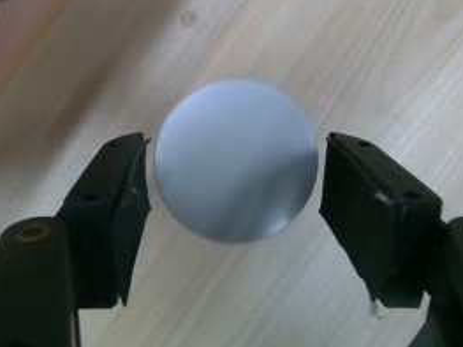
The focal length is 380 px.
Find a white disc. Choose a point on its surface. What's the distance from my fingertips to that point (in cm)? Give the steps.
Where the fingertips would meet: at (231, 162), depth ~ 11.4 cm
White disc: at (236, 148), depth ~ 8.7 cm
Forward = object depth - fingertip depth = 8.7 - 11.4 = -2.7 cm
Right of the fingertips ~ -0.1 cm
Down from the fingertips ~ -0.5 cm
Distance = sqrt(forward**2 + right**2 + down**2) = sqrt((-2.7)**2 + (-0.1)**2 + (-0.5)**2) = 2.7 cm
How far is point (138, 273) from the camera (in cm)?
14.7
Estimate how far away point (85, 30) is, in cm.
13.8
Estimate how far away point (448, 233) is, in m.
0.066
